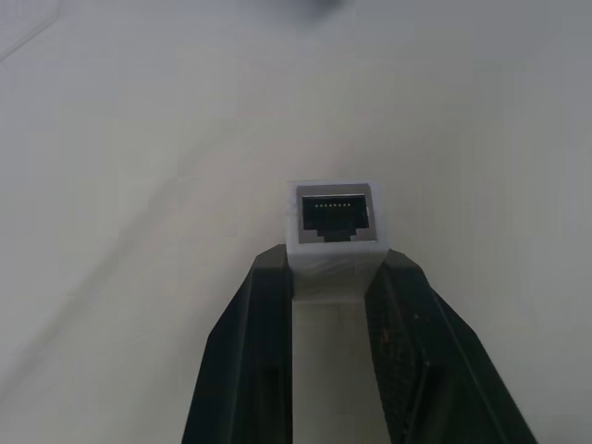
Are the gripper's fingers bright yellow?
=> No, they are black.
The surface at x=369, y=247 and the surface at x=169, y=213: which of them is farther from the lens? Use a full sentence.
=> Between the surface at x=369, y=247 and the surface at x=169, y=213, the more distant from the lens is the surface at x=169, y=213.
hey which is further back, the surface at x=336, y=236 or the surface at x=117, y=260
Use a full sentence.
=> Of the surface at x=336, y=236 and the surface at x=117, y=260, the more distant from the viewpoint is the surface at x=117, y=260.
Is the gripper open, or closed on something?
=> It is closed on a small white block with a socket in it.
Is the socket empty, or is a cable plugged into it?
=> The socket is empty.
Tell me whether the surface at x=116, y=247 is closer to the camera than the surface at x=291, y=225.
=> no
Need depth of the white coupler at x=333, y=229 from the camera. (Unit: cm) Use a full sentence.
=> The range from the camera to the white coupler at x=333, y=229 is 7.9 centimeters.
